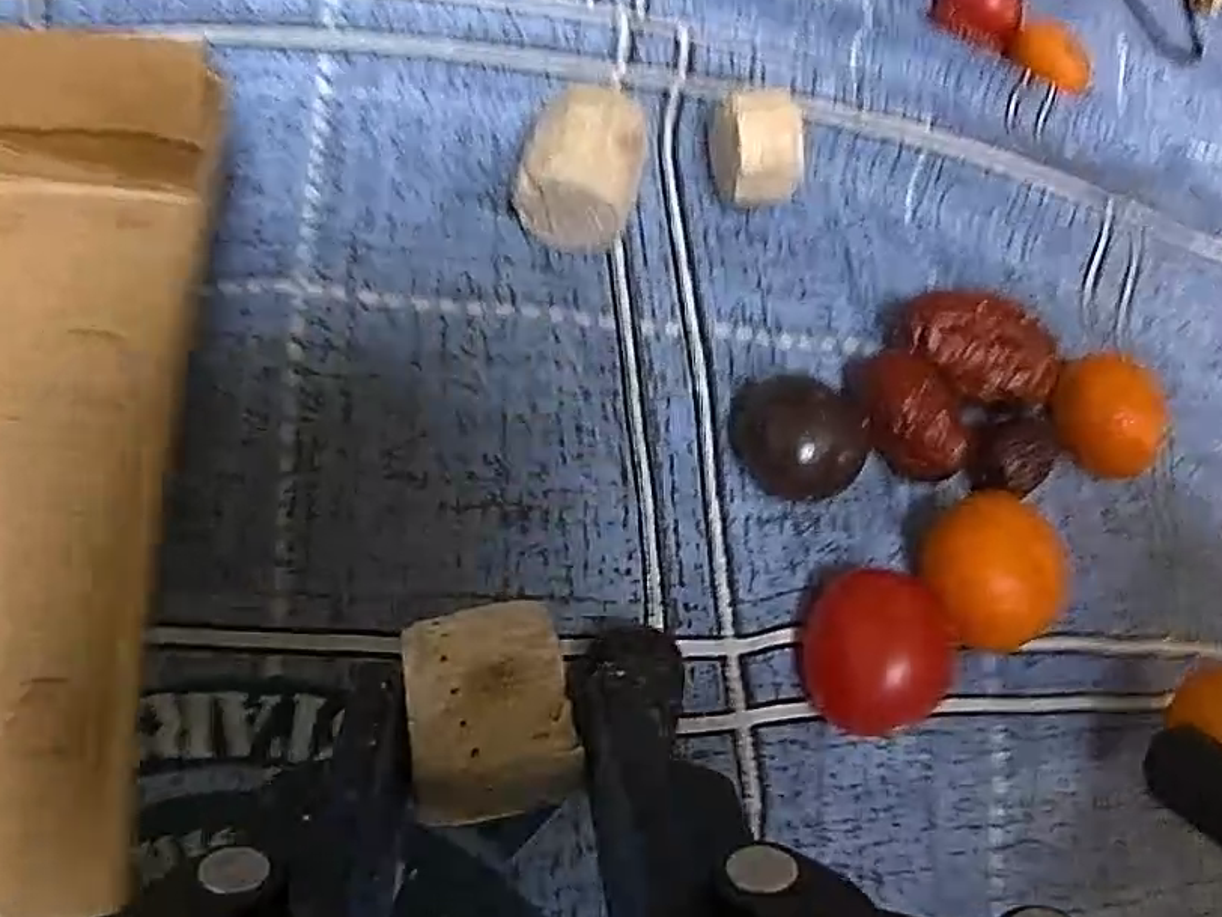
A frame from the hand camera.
If someone behind the camera can't find the smooth dark round fruit at pixel x=798, y=431, should I say check to the left or right of the tan chunk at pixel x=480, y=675?
right
If a robot sorting these two by position mixed up its rule and ordered them right-to-left instead of left-to-right, which comes first, the tan chunk or the smooth dark round fruit at pixel x=798, y=431?
the smooth dark round fruit
If the tan chunk and the smooth dark round fruit at pixel x=798, y=431 were towed in a line straight toward the camera, would the tan chunk be in front?
yes
If the camera moved only as far as the tan chunk is away, would it still fall short of the smooth dark round fruit at pixel x=798, y=431?
yes
